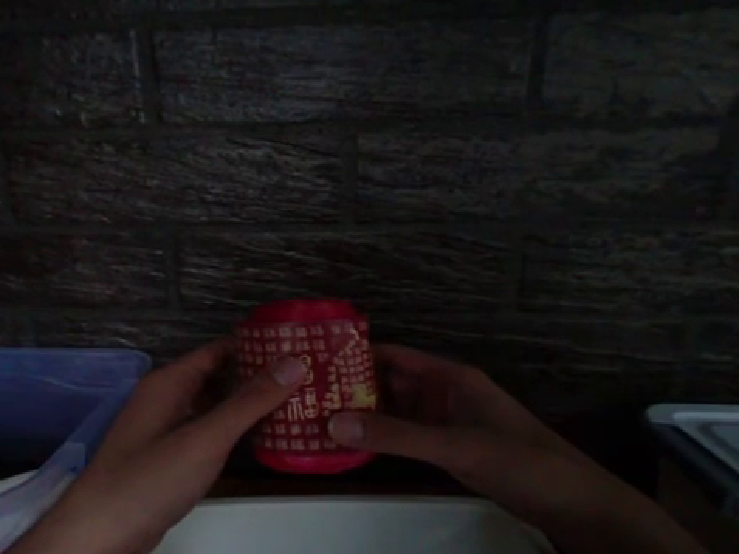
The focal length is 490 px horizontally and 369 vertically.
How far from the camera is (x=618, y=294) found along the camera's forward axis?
48.7 cm

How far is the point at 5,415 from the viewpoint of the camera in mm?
436

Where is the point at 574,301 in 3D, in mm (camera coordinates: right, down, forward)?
(178, 29, 486)

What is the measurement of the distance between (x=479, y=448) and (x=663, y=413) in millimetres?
310

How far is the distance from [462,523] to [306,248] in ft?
0.933

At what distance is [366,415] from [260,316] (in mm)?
85

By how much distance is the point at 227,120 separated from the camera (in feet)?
1.277

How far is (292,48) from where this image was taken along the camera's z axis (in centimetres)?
37.4

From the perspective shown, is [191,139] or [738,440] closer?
[191,139]

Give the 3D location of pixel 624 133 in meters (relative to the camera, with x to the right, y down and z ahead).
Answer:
(0.197, -0.153, 0.429)

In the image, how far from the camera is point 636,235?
18.35 inches

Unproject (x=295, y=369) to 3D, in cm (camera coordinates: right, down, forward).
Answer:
(-3.7, 5.8, 23.2)

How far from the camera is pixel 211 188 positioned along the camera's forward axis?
0.409 metres

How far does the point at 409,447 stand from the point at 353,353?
6.0 cm

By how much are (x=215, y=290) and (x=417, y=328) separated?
0.649 ft

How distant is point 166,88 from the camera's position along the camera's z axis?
37.5 centimetres

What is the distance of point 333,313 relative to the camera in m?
0.263

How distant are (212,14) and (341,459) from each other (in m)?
0.422

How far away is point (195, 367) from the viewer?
24.8 cm
